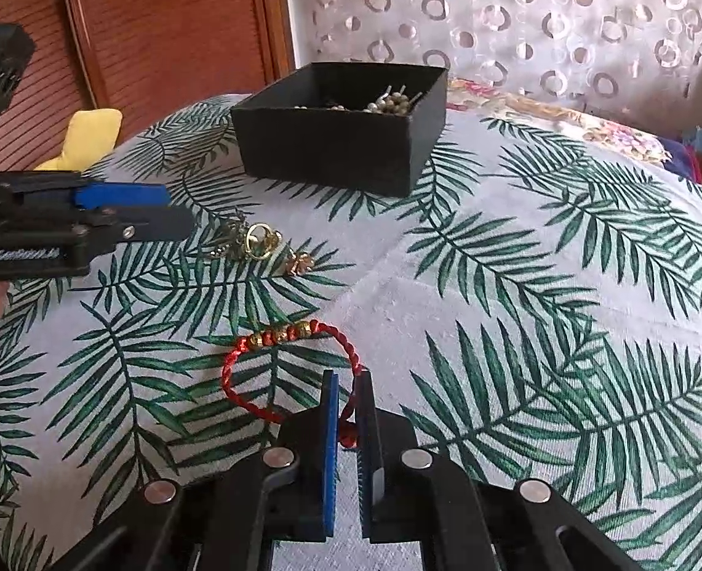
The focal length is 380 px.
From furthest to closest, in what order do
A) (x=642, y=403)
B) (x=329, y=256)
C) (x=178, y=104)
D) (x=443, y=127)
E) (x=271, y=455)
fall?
(x=178, y=104) > (x=443, y=127) > (x=329, y=256) > (x=642, y=403) > (x=271, y=455)

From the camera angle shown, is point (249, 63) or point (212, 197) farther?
point (249, 63)

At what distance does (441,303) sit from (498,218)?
7.9cm

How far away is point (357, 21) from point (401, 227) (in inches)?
85.55

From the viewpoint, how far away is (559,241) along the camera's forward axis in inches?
7.74

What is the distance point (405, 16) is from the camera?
1.68 metres

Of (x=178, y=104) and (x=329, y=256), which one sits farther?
(x=178, y=104)

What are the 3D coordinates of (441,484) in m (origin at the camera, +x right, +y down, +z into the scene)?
(0.019, 0.041, 0.069)

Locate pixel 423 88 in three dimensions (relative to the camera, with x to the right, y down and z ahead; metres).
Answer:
(0.060, -0.162, 0.278)

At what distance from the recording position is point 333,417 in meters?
0.10

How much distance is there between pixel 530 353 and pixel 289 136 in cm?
19.1

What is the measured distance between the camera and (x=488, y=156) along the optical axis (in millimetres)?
271

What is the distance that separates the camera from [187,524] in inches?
2.44

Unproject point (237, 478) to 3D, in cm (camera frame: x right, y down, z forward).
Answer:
(-2.4, 4.1, 7.0)

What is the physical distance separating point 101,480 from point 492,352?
0.580 feet

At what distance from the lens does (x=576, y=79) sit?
149.6 centimetres

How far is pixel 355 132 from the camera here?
21.2 cm

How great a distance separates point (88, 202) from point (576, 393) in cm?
26.5

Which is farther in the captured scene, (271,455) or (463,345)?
(463,345)

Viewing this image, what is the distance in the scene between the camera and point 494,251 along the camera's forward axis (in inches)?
7.68

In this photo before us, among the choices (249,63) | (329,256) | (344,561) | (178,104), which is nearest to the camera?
(344,561)

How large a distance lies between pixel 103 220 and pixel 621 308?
0.25 meters

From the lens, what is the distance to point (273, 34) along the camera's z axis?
1185mm
